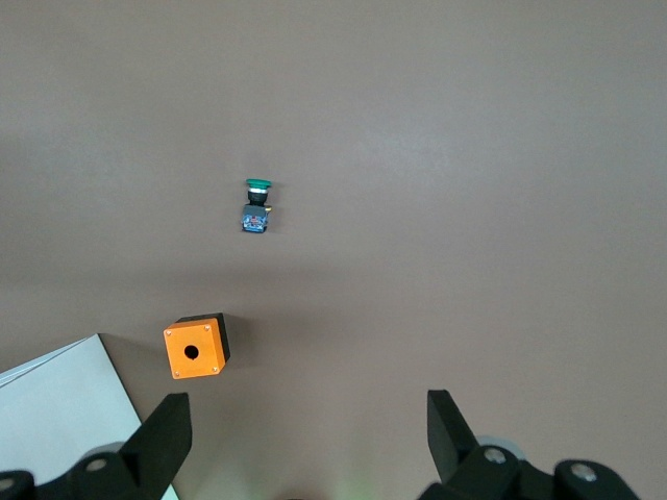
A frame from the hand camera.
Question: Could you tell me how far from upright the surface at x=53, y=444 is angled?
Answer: about 2°

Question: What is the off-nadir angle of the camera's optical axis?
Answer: about 8°

